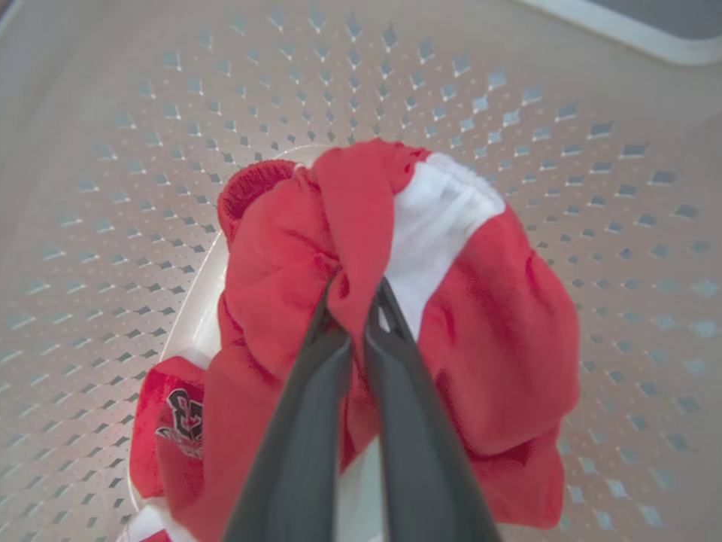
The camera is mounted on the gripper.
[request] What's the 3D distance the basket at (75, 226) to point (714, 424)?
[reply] 22.0 cm or so.
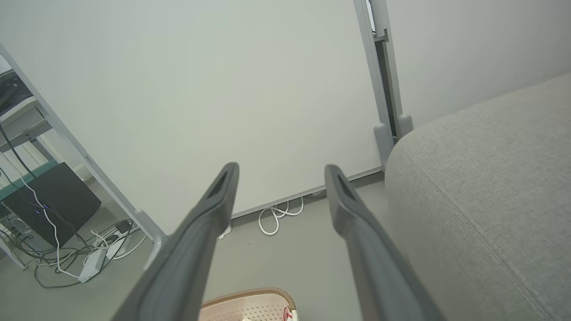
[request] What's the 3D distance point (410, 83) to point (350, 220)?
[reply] 70.3 cm or so.
